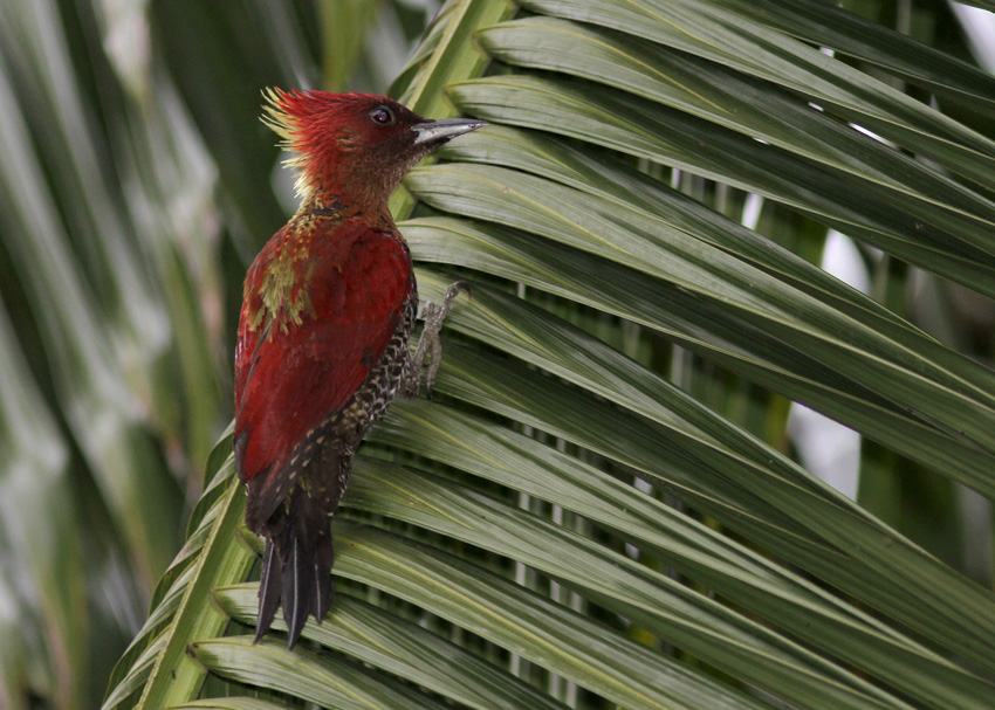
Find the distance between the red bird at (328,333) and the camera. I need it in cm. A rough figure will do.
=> approx. 52 cm
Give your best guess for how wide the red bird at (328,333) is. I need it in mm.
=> approx. 79 mm
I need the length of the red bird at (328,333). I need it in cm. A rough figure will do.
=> approx. 22 cm
